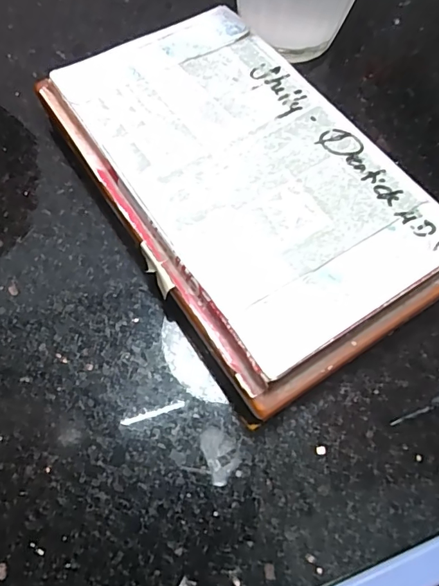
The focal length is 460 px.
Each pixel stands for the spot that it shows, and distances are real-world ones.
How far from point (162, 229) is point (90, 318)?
0.131ft

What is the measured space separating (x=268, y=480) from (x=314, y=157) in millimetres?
108

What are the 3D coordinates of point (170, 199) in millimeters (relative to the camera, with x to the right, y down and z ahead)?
(-17, -32, 153)

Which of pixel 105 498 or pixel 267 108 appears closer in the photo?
pixel 105 498

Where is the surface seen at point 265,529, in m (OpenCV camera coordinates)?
(0.012, 0.066, 0.134)

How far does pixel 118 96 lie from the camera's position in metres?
0.170

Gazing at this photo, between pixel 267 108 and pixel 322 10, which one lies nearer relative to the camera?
pixel 267 108

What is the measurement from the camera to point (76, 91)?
0.169m

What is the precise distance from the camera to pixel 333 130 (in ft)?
0.554

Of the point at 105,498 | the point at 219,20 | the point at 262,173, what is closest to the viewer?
the point at 105,498

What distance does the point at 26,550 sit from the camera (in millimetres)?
127

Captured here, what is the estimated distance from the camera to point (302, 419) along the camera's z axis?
0.482 ft

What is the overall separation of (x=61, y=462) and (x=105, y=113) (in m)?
0.120

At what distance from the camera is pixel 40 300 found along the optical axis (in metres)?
0.156

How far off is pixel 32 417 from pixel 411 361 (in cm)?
12.3

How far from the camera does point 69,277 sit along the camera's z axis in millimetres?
161

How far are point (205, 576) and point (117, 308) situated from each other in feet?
0.274

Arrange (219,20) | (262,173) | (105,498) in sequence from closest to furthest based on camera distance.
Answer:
(105,498)
(262,173)
(219,20)

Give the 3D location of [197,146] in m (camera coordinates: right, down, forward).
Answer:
(-0.008, -0.053, 0.162)

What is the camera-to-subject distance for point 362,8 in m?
0.568

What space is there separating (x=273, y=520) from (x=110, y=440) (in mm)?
53

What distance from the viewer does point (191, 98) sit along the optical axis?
6.75 inches

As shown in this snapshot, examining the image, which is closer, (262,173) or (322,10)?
(262,173)
